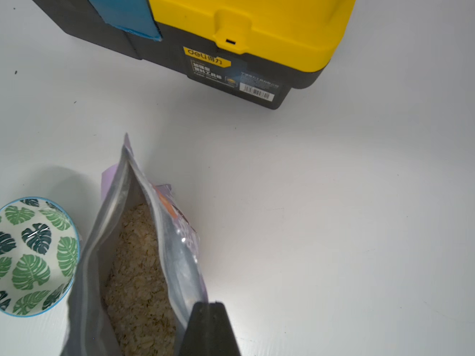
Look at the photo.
- How far should the end effector advance along its axis to be level with the breakfast bowl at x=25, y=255? (in metres) Round it.
- 0.17 meters
- What lateral offset separates the breakfast bowl from the gripper's fingertips? (in metres) Round it.
- left by 0.24 meters
